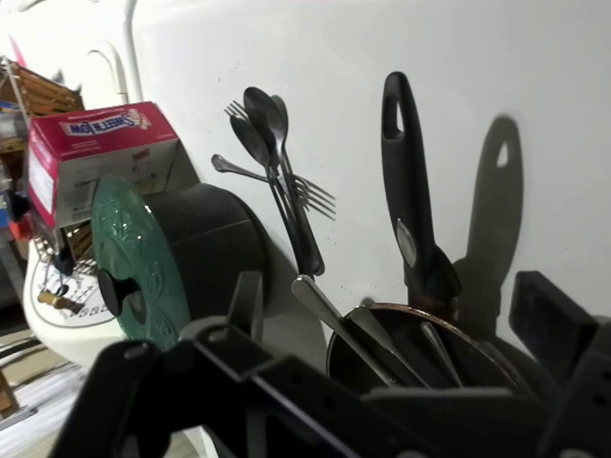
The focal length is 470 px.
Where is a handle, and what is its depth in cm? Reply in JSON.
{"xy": [433, 282], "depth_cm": 31.3}
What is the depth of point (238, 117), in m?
0.45
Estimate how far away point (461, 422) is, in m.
0.09
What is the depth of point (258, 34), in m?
0.43
